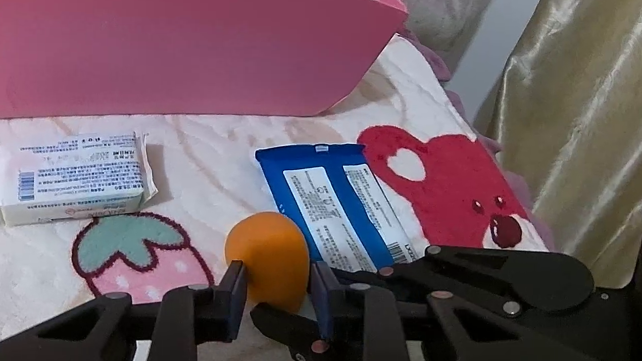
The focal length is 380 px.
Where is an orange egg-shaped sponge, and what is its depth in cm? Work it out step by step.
Position in the image: (267, 241)
Edges: (256, 302), (280, 213)
Size in the image = sqrt((280 - 256)^2 + (302 - 213)^2) = 92 px
Actual size ≈ 4.3 cm
Distance from the camera = focal length * actual size / size in the image = 380 * 4.3 / 92 = 17.8 cm
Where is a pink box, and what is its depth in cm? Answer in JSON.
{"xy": [245, 8], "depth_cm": 18.2}
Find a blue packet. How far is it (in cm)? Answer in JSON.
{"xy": [327, 188], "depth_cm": 23.5}
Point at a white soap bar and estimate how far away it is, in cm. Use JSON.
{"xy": [77, 177], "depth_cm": 16.7}
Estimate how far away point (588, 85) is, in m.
0.484
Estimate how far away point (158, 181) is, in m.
0.206
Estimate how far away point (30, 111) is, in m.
0.187
